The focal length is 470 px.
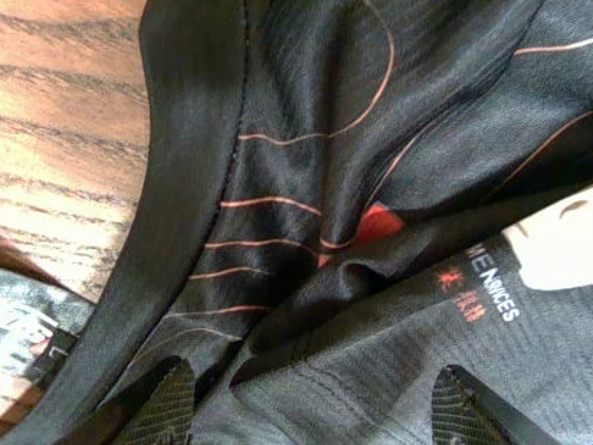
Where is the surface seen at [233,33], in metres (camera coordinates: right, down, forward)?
(-0.011, -0.033, 0.081)

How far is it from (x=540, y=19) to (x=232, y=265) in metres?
0.077

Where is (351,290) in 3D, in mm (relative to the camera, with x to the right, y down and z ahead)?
(12, 14, 99)

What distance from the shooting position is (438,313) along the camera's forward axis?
95 millimetres

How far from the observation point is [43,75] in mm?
87

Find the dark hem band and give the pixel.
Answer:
(193, 173)

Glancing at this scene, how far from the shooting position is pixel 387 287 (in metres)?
0.099

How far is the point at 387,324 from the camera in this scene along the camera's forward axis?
0.095m

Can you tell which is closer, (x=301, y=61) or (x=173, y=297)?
(x=301, y=61)

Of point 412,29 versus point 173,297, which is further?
point 173,297

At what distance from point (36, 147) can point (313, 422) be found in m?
0.084

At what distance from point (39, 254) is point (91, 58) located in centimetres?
4.5

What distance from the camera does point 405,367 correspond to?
0.101 metres

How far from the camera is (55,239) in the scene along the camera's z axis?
103mm

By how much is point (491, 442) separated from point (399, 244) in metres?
0.041

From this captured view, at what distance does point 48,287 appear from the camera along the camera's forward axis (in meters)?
0.107

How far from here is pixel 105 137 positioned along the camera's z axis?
3.66 inches
